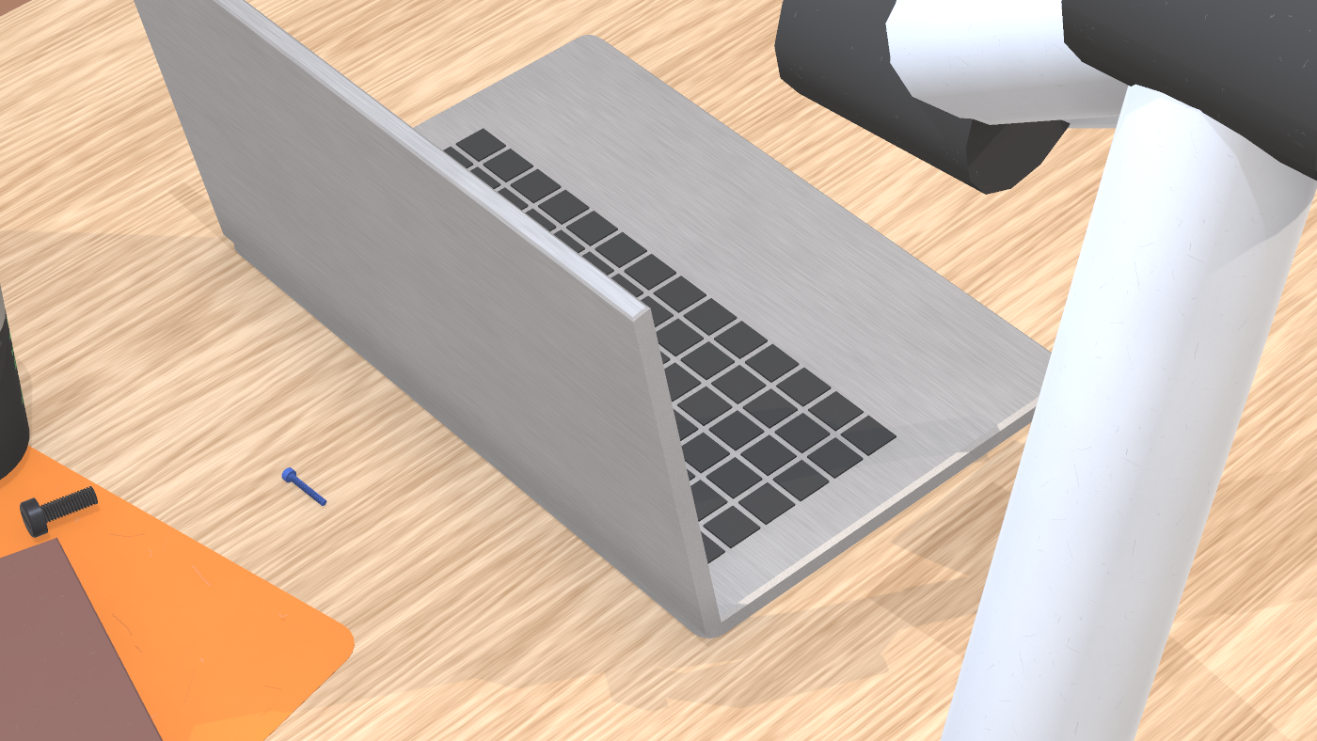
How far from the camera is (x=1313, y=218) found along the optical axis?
136.6 cm

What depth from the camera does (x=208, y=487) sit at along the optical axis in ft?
4.089

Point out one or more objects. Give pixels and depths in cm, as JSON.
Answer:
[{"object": "bolt", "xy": [293, 478], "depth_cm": 124.4}]

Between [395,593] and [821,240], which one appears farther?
[821,240]

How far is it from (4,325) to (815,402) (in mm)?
328

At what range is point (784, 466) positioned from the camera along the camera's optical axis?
1238 mm

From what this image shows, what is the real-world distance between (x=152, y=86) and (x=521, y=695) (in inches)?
16.16

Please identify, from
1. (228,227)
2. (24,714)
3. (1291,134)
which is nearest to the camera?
(1291,134)

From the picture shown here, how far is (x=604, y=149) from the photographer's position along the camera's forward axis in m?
1.381

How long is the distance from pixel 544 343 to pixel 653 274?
213 mm

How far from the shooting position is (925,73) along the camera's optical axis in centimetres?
89.0

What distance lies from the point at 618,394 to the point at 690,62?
0.392 meters

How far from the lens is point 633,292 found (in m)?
1.311

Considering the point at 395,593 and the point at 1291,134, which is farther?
the point at 395,593

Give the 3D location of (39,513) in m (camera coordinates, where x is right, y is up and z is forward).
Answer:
(-0.245, -0.057, 1.216)

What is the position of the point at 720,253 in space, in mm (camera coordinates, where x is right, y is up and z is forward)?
(27, 51, 1331)

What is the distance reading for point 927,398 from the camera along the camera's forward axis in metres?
1.267

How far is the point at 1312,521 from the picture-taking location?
123.4cm
